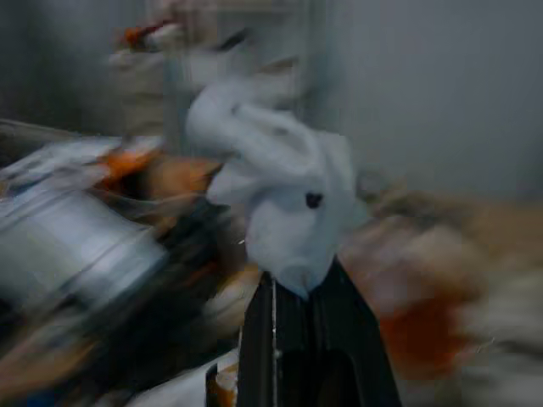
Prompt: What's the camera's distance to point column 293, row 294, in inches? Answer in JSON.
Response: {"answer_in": 2.9}

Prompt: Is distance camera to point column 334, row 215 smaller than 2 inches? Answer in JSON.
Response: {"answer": false}

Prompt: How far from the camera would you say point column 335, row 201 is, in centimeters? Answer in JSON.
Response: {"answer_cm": 7.7}

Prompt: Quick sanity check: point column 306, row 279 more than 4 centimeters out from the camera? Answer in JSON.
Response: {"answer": true}

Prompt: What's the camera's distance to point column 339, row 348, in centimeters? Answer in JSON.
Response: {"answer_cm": 6.4}

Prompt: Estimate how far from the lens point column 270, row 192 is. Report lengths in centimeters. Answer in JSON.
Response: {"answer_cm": 8.0}

